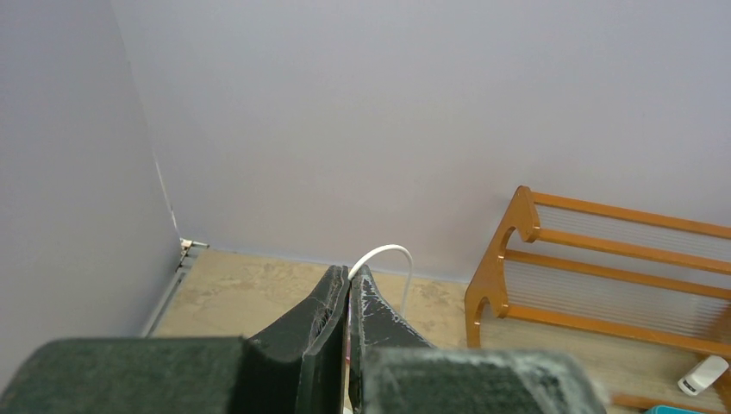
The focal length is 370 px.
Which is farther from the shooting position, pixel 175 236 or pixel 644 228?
pixel 175 236

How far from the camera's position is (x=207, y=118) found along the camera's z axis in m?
0.602

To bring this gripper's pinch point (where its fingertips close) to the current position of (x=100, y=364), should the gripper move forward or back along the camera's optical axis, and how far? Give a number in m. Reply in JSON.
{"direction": "back", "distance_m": 0.117}

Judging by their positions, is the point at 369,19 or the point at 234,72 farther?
the point at 234,72

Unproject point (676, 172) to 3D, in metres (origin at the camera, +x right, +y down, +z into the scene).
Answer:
(0.495, -0.062, 0.594)

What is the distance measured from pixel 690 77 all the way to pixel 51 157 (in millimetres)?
829

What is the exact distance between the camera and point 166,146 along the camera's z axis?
64.5 centimetres

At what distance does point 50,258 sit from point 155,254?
24.8 centimetres

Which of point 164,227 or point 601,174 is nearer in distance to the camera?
point 601,174

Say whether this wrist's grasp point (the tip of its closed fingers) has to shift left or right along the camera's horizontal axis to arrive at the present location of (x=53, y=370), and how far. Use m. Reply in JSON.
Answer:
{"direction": "left", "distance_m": 0.019}

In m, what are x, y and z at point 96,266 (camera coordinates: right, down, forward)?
(-0.412, 0.085, 0.551)

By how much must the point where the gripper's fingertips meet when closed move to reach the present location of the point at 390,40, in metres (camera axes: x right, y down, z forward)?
(0.033, -0.254, 0.351)

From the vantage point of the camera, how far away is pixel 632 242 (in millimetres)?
589

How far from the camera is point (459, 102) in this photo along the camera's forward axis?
1.790ft

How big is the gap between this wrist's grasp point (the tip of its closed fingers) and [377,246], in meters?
0.619

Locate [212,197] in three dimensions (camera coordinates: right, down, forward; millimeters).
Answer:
(-307, -24, 716)

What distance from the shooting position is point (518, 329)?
0.744 meters

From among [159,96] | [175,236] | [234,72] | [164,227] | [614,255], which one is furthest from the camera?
[175,236]

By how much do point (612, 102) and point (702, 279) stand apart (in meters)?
0.424

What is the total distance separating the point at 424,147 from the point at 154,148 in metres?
0.472

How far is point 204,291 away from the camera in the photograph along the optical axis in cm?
71.6

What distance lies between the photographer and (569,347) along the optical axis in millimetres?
728

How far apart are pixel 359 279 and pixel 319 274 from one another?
68.1 cm

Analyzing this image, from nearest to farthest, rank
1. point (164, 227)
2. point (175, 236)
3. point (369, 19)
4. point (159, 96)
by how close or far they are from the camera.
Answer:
point (369, 19)
point (159, 96)
point (164, 227)
point (175, 236)

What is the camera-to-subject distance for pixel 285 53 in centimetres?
52.3

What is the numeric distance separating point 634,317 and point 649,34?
0.498 meters

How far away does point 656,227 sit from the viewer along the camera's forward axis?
0.580m
